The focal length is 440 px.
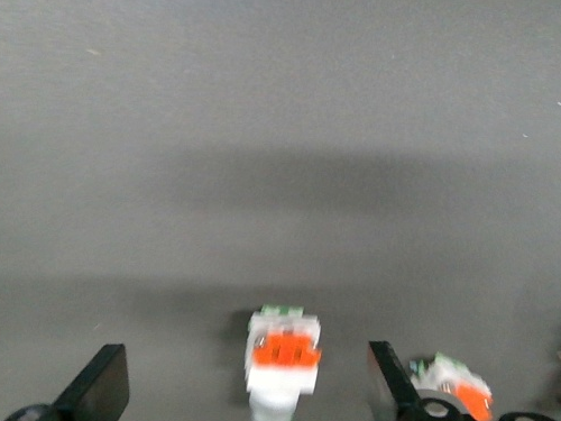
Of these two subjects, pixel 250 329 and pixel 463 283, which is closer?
pixel 250 329

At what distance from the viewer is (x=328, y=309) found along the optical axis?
258 mm

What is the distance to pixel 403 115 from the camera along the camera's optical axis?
9.09 inches

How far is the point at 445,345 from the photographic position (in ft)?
0.90

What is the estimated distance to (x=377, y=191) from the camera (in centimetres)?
24.1

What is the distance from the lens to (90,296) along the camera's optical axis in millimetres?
238

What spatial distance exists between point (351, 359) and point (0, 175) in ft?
0.73

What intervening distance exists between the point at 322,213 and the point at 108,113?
4.81 inches

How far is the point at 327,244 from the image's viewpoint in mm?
246

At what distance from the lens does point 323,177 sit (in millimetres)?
235

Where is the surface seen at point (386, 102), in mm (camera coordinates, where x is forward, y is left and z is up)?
(228, -56, 57)

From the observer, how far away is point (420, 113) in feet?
0.76

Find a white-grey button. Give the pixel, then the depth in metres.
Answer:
(283, 362), 0.224 metres

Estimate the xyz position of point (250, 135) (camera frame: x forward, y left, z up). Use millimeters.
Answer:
(224, 15, 39)

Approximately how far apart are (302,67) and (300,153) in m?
0.04

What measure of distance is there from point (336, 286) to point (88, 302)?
140 mm

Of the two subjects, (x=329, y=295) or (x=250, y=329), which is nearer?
(x=250, y=329)
